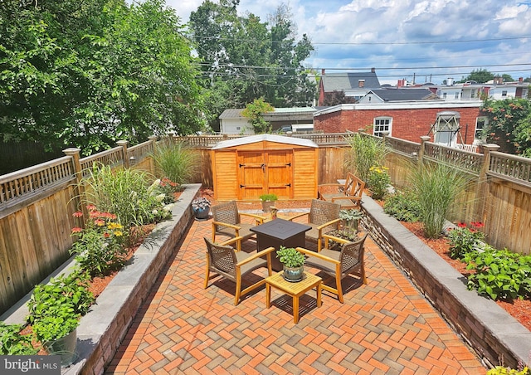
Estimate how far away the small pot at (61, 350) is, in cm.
238.3
